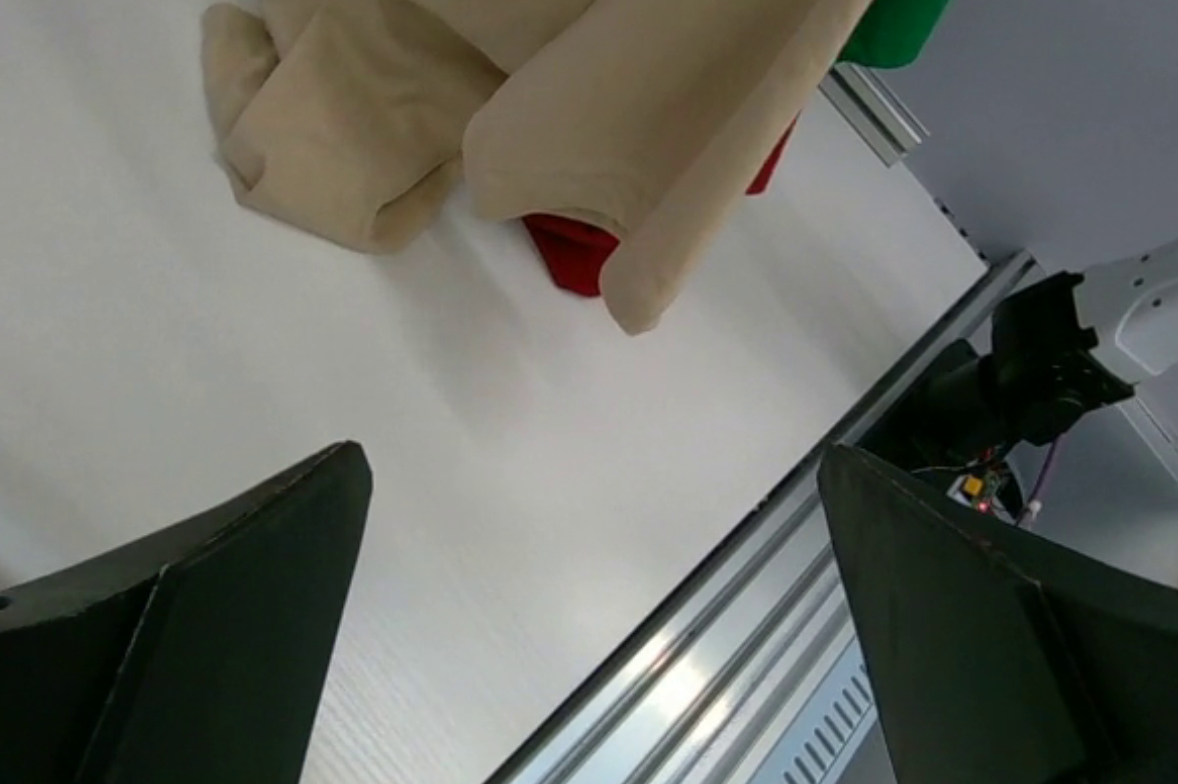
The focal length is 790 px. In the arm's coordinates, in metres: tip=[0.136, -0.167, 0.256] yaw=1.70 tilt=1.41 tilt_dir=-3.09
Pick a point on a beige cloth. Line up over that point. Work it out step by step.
Beige cloth: pixel (542, 77)
Spot straight below the gripper: (329, 653)
Offset right in the picture ≈ 0.015 m
Offset up in the picture ≈ 0.201 m
Picture right, in the arm's axes = (cos(yaw), sin(yaw)) = (cos(1.70), sin(1.70)) = (-0.129, 0.992)
Picture up, in the arm's axes = (-sin(yaw), cos(yaw)) = (-0.992, -0.129)
Move = offset right × picture right + offset up × picture up = 0.015 × (-0.129, 0.992) + 0.201 × (-0.992, -0.129) = (-0.201, -0.011) m
Goal = tip + move = (0.136, -0.167) + (-0.201, -0.011) = (-0.065, -0.178) m
Length of the move = √((-0.201)² + (-0.011)²) = 0.201 m
Lined up already (within 0.02 m)? 0.201 ≥ 0.02, so no
